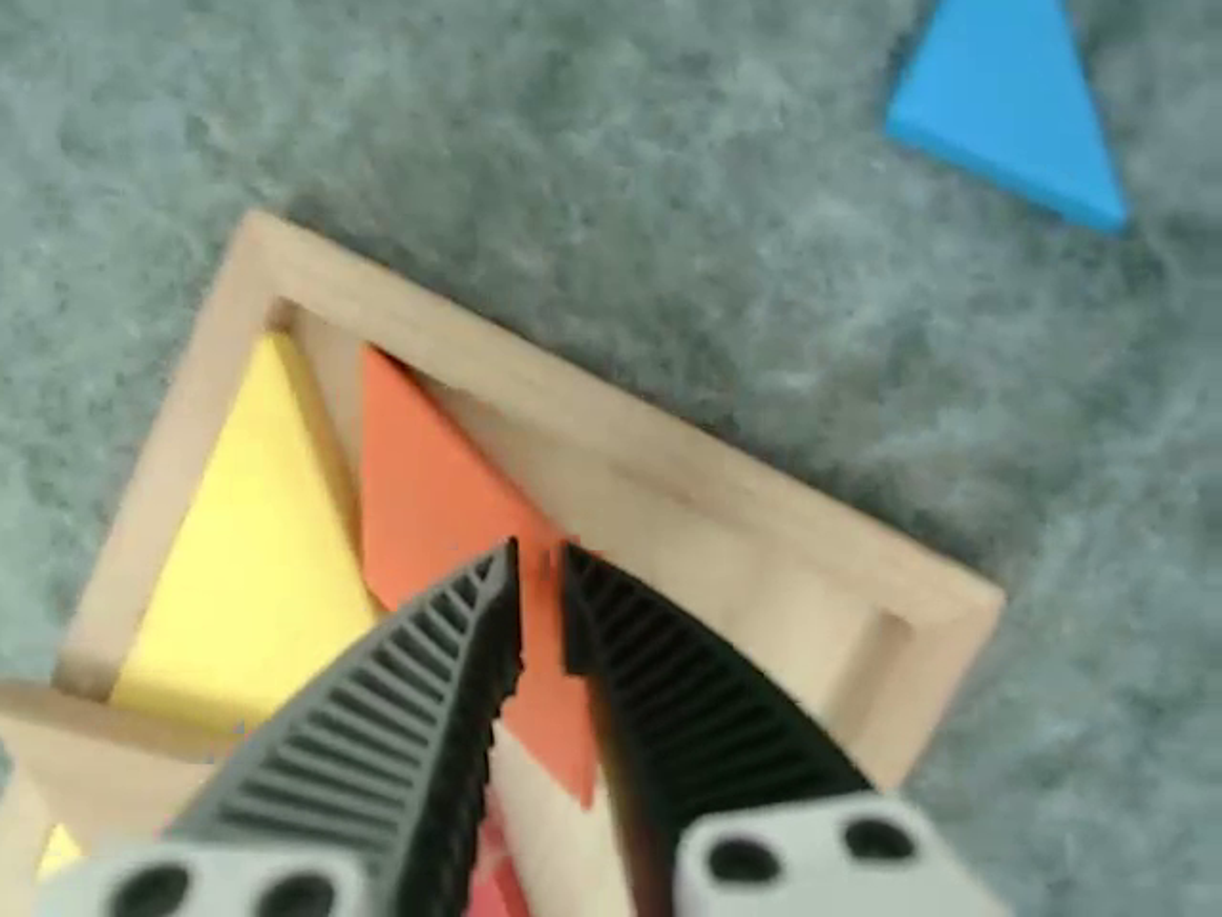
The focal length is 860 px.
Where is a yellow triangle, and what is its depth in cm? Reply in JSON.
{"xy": [260, 597], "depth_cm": 12.3}
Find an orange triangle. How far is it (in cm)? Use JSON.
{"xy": [440, 507], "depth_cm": 11.9}
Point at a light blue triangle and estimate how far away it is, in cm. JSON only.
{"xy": [995, 96], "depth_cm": 10.6}
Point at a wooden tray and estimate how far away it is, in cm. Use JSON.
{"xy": [860, 619], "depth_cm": 11.9}
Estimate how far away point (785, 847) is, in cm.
7.1
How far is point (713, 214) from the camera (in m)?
0.119
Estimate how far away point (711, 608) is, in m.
0.122
